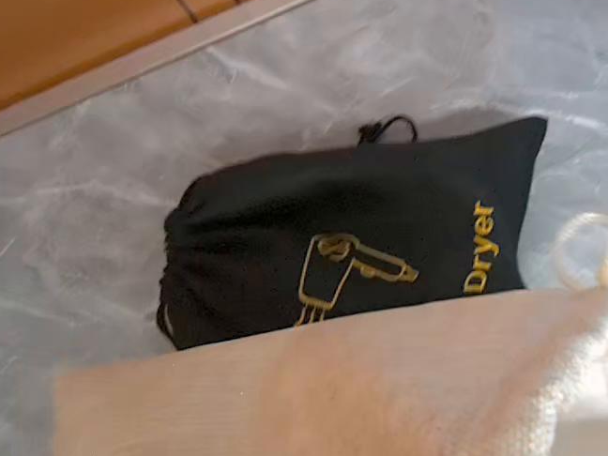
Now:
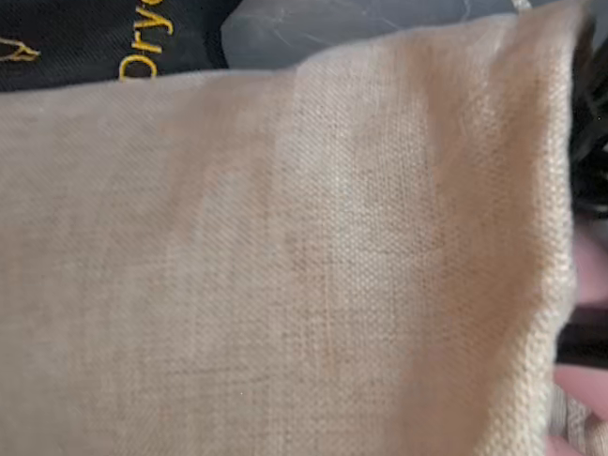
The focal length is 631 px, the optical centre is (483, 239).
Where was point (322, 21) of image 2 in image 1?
[564, 194]
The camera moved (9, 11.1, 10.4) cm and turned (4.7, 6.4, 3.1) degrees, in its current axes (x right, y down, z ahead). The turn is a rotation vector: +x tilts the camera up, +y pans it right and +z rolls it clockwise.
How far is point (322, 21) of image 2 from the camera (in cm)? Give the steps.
Match in image 1: (564, 194)
Lens distortion: small, but non-square pixels can throw off triangulation
Estimated depth ≈ 32.8 cm
